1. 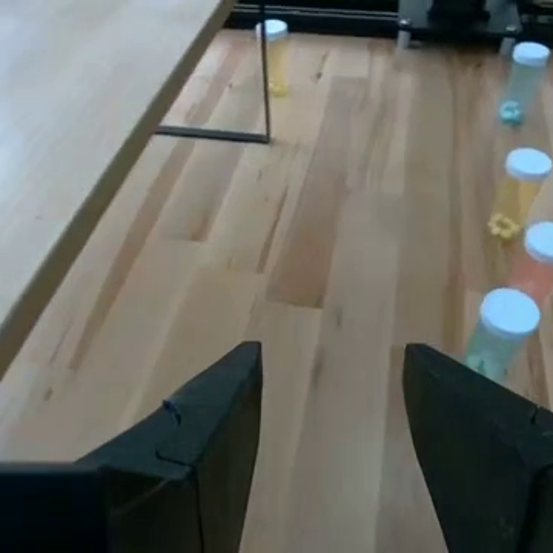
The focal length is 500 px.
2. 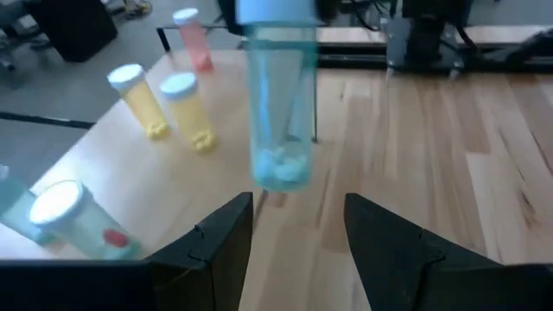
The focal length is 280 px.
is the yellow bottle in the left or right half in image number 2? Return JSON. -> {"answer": "left"}
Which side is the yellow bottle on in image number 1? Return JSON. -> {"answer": "right"}
